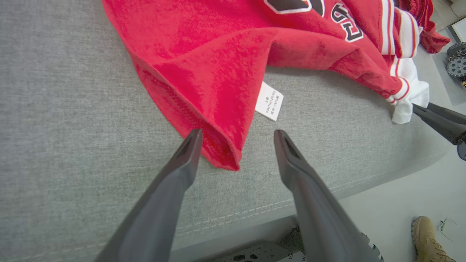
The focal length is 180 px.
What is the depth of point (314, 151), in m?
0.170
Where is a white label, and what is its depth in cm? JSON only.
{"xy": [269, 100], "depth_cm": 15.2}
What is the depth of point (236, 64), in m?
0.119
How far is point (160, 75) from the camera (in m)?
0.102
